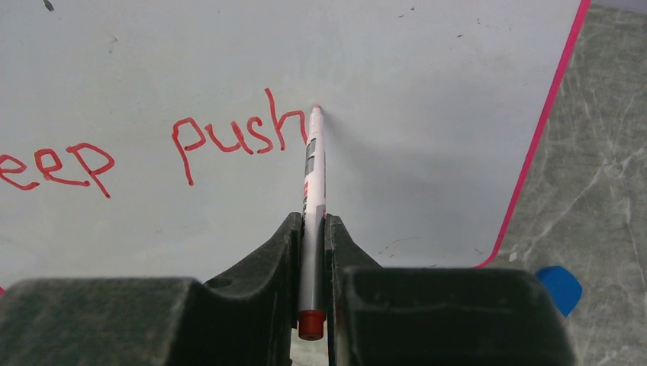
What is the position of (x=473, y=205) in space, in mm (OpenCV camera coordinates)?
(123, 21, 283)

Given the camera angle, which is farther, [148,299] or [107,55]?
[107,55]

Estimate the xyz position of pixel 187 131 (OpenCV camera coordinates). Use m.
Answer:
(-0.085, -0.030, 0.195)

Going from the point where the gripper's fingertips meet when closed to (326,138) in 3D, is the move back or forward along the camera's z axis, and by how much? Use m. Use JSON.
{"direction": "forward", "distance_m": 0.066}

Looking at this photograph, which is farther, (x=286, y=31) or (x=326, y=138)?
(x=326, y=138)

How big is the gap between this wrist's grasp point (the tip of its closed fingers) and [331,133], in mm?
81

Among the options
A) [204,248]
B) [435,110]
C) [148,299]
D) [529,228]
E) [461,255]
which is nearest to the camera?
[148,299]

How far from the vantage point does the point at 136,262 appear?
0.841ft

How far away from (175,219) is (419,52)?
0.20 metres

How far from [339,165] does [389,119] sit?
47 mm

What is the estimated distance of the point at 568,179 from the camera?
397 mm

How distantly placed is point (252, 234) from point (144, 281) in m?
0.23

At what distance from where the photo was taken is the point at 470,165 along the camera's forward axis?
9.94 inches

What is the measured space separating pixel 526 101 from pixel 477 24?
0.07 m

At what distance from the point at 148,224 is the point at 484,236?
28.9cm

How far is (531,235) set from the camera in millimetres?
378

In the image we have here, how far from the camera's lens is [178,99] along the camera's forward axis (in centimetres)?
18.3

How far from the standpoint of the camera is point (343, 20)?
170 millimetres

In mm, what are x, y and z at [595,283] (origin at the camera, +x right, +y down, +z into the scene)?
(299, 115, 369)

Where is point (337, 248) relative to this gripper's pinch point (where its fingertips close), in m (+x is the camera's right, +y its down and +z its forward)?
(0.008, 0.002, -0.047)

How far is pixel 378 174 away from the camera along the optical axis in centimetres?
24.3

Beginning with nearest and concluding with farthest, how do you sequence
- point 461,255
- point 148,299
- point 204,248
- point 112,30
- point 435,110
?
point 148,299 < point 112,30 < point 435,110 < point 204,248 < point 461,255

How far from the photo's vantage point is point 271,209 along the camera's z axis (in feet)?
0.81

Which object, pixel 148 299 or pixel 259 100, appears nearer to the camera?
pixel 148 299

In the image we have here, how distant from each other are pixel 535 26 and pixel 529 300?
21.0cm

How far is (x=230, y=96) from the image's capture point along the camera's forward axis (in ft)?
0.61

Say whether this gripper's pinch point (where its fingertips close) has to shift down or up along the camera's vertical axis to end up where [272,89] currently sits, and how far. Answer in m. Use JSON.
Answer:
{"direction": "up", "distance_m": 0.071}
